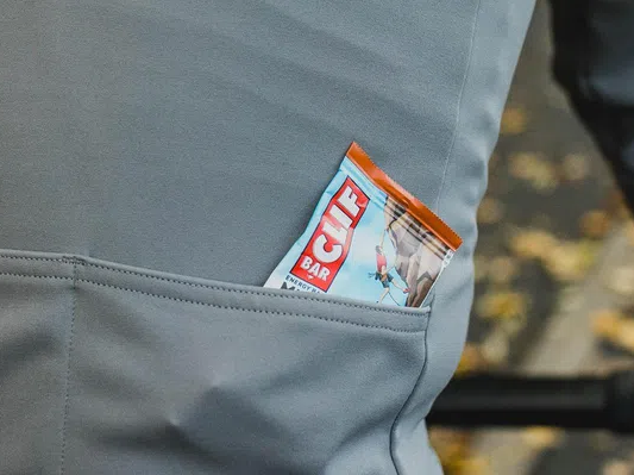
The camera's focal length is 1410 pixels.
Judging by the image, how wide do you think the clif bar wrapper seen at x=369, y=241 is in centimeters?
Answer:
Just about 7.1 centimetres.
